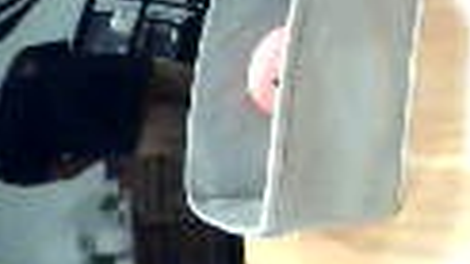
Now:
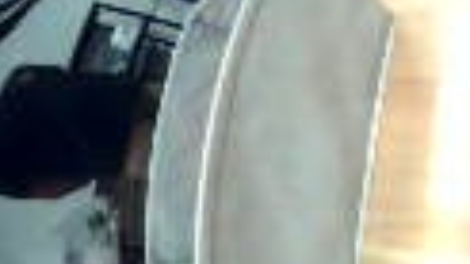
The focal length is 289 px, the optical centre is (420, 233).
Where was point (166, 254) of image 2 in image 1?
[209, 189]
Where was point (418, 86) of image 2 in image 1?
[449, 18]
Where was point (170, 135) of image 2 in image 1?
[210, 73]
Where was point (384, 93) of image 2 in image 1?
[420, 24]
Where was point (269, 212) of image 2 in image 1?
[333, 112]
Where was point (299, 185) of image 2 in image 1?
[357, 93]
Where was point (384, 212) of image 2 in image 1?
[423, 125]
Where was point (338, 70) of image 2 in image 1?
[384, 0]
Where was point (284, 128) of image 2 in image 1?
[345, 41]
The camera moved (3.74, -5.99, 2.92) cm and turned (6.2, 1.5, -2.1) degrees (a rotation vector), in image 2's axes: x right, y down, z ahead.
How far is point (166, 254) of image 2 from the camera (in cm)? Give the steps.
Same point in image 1: (209, 189)
Lens distortion: too large to triangulate
Depth by eye ≈ 29.2 cm
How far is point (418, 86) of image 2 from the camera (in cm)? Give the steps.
Same point in image 1: (449, 18)
Lens distortion: too large to triangulate
Depth by eye ≈ 25.5 cm
